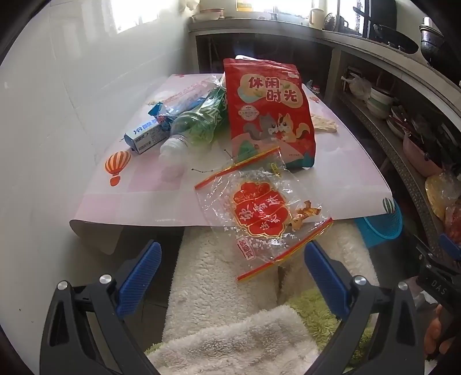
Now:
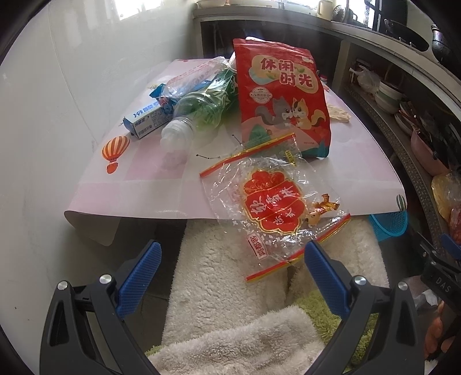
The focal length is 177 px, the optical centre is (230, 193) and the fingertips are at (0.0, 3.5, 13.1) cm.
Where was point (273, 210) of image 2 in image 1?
[259, 216]
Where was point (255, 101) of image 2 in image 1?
[244, 118]
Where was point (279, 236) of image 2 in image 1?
[265, 240]
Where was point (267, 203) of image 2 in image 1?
[254, 210]
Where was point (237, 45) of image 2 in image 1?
[227, 65]
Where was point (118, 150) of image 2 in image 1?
[120, 164]
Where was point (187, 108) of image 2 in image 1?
[182, 126]
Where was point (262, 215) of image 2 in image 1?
[250, 221]
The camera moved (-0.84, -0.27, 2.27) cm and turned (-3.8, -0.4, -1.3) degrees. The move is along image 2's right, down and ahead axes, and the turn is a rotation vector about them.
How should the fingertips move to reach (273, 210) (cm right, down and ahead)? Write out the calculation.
Match in image 1: (259, 216)
Lens distortion: too large to triangulate
Estimated depth: about 16.8 cm
Right of the camera = (x - centre x) * depth / focal length = (273 - 230) * 16.8 / 177 = 4.1 cm
Down from the camera = (y - centre y) * depth / focal length = (210 - 193) * 16.8 / 177 = 1.6 cm
Offset = (right, down, depth) - fingertips = (4.1, 1.6, 16.8) - (0.0, 3.5, 13.1) = (4.1, -1.9, 3.7) cm
Is that point where the fingertips would close? no
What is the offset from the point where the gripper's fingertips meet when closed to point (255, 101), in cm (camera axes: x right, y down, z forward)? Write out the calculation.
Match in image 1: (244, 118)
Lens distortion: too large to triangulate
Estimated depth: about 19.7 cm
Right of the camera: about 3.2 cm
Down from the camera: about -11.4 cm
Offset = (right, down, depth) - fingertips = (3.2, -11.4, 19.7) - (0.0, 3.5, 13.1) = (3.2, -14.9, 6.6) cm
Is that point where the fingertips would close? no
